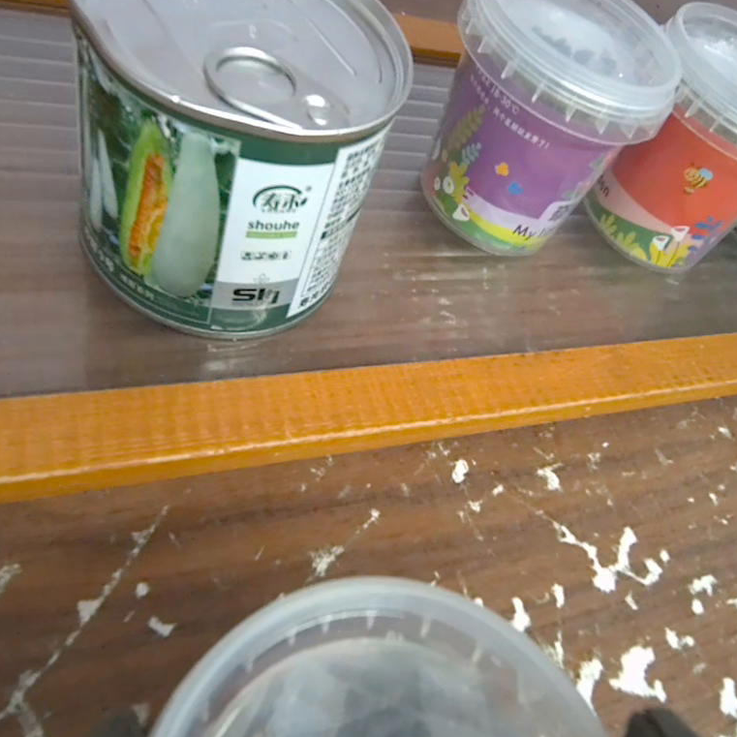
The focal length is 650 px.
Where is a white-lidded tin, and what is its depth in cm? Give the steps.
Position in the image: (243, 57)
Edge pixels: (81, 132), (395, 113)
Apparent size = sqrt((395 - 81)^2 + (132 - 113)^2) = 315 px
Real size ≈ 6.8 cm
Distance from the camera = focal length * real size / apparent size = 650 * 6.8 / 315 = 14.0 cm
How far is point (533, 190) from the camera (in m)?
0.206
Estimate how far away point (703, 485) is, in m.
0.226
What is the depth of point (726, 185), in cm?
22.1
